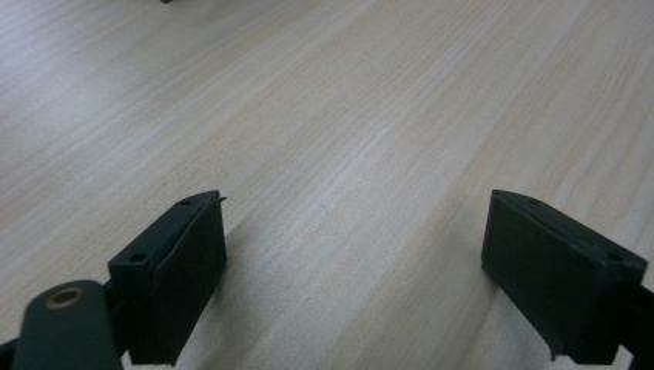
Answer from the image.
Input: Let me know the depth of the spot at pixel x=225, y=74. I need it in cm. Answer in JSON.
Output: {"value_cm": 14.3}
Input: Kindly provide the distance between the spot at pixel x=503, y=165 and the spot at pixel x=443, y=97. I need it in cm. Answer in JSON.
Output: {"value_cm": 3.7}
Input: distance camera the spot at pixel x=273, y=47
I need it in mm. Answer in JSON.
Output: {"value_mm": 152}
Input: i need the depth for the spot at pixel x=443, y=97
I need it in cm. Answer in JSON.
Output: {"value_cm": 13.7}
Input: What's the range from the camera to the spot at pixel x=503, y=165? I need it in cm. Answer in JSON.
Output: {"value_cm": 12.1}
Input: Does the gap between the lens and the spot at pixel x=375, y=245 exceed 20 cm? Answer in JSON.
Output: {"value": false}
